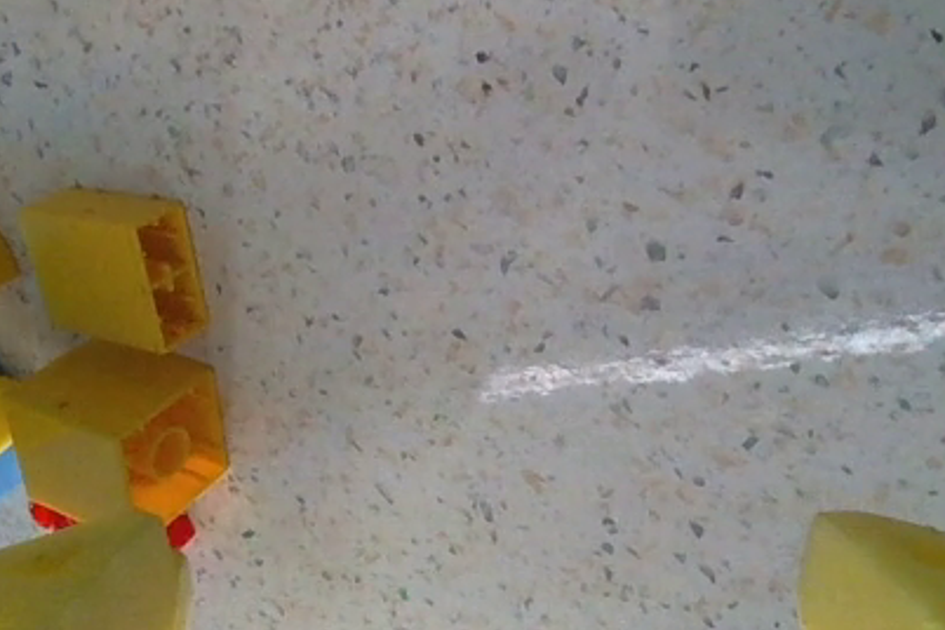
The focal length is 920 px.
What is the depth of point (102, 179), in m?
0.216
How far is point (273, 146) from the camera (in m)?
0.187
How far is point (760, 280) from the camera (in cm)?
14.9
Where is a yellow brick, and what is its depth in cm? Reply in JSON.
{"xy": [109, 255], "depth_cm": 20.1}
